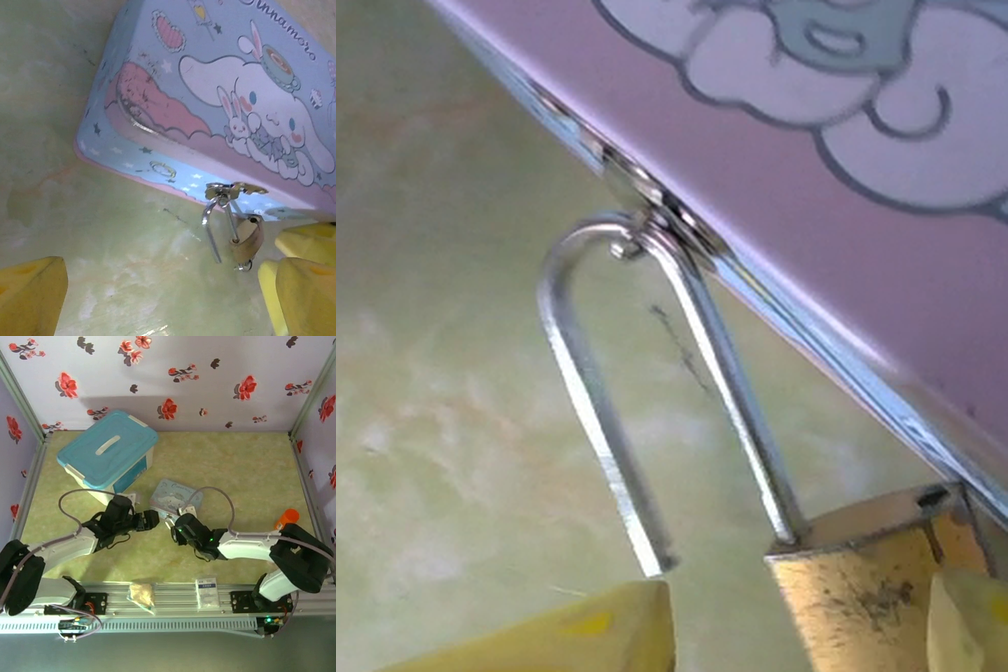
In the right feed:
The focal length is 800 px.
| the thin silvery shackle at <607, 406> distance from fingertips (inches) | 3 |
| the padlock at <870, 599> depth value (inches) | 4 |
